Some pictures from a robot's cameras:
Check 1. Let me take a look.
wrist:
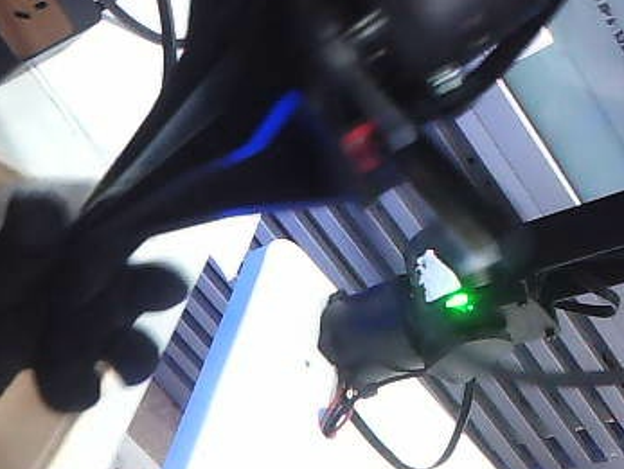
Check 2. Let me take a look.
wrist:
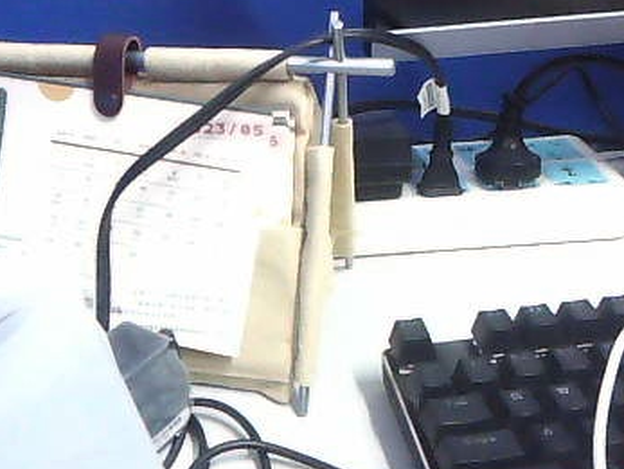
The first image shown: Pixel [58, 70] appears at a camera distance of 43.0 cm.
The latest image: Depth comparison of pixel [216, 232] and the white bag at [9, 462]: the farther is pixel [216, 232].
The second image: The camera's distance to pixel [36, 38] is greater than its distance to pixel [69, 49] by 14.8 cm.
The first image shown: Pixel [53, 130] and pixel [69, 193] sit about 17.8 cm from each other.
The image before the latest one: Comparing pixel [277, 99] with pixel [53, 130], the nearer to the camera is pixel [277, 99].
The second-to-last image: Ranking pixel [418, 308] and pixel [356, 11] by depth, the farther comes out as pixel [418, 308].
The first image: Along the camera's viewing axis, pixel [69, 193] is 24.9 cm out.
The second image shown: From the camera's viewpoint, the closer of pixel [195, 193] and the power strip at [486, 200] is pixel [195, 193].
